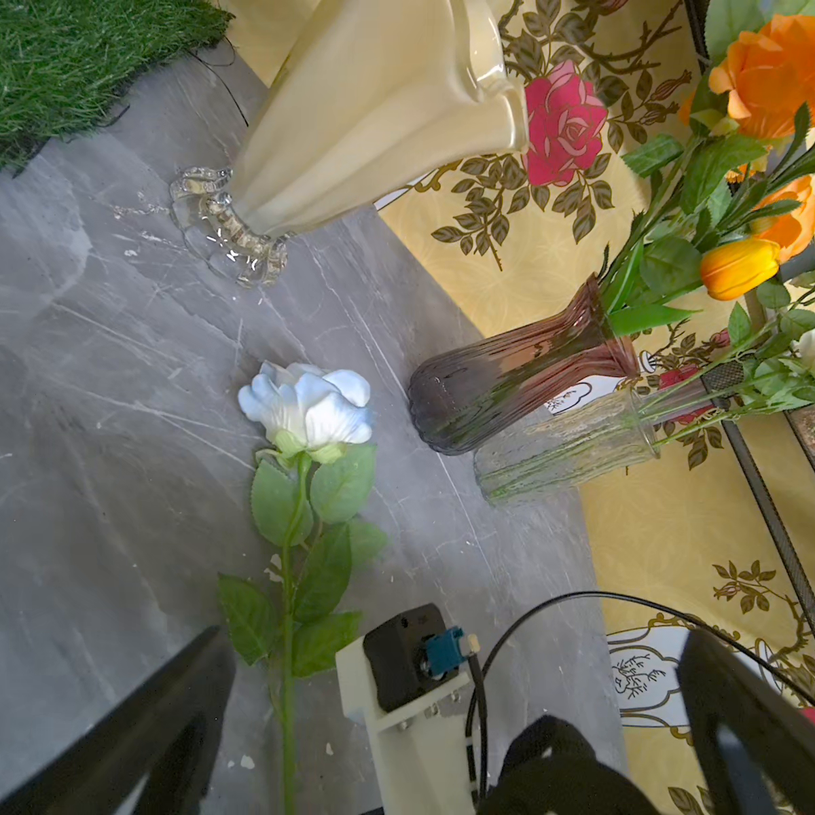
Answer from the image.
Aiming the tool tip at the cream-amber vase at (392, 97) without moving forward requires 2.9 cm to the left and 11.1 cm up.
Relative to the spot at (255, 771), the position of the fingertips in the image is higher.
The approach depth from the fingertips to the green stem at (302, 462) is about 19.6 cm.
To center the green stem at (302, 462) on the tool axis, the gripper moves 10.0 cm to the left and 9.1 cm down.
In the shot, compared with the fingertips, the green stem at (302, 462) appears higher.
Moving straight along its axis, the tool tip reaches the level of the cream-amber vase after 21.8 cm.
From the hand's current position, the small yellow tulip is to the right.
